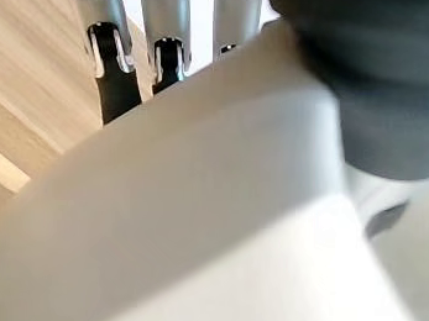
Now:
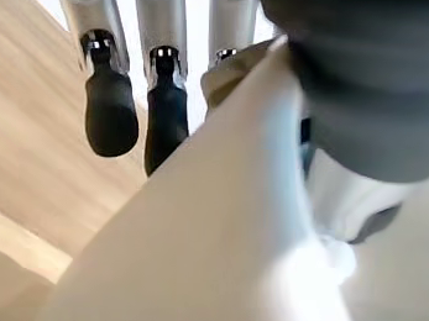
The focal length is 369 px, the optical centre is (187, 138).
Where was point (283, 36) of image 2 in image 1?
on the gripper
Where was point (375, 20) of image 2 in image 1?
on the gripper
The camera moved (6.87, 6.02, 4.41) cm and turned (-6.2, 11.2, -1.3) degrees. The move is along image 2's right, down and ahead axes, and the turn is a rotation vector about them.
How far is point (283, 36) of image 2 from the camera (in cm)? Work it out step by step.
In image 1: it moves with the camera, so can't triangulate
Depth ~ 7.0 cm
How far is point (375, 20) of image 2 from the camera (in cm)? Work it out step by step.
In image 1: it moves with the camera, so can't triangulate
Depth ~ 6.2 cm
